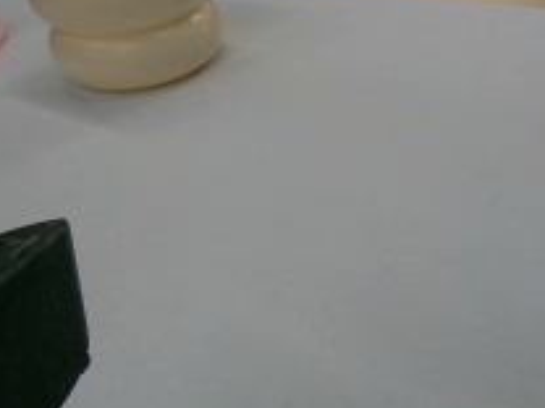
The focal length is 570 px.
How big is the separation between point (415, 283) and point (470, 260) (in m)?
0.022

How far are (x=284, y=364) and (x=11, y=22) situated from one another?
0.421 m

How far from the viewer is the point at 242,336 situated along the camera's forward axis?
0.180 metres

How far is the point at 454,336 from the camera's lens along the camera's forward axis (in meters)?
0.166

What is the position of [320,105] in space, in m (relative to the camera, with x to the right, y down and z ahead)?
(0.026, -0.050, 0.299)

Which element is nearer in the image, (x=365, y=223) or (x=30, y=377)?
(x=30, y=377)

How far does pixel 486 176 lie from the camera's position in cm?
22.8

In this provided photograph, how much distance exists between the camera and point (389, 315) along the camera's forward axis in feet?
0.582

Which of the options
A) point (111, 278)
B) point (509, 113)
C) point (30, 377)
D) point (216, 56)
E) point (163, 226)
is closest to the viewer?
point (30, 377)

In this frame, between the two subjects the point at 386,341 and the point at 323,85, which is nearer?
the point at 386,341

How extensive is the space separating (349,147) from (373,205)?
0.046 m

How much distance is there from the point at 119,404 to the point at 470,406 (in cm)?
10.0

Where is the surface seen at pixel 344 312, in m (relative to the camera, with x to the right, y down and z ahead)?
(0.024, 0.035, 0.181)

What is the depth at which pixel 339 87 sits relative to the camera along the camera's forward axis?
1.028ft

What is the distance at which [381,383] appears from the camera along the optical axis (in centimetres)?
15.7

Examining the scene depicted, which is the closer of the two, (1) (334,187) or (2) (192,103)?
(1) (334,187)

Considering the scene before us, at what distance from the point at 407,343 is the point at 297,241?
63 mm

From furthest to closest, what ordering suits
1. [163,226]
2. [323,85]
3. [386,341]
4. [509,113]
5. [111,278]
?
1. [323,85]
2. [509,113]
3. [163,226]
4. [111,278]
5. [386,341]

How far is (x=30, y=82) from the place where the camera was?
0.374 meters

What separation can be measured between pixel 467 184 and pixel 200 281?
0.112 m

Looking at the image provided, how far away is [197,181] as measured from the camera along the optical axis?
25.7 centimetres

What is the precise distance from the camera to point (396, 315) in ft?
0.580

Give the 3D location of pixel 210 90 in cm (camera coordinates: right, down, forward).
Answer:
(-3.4, -6.4, 33.2)
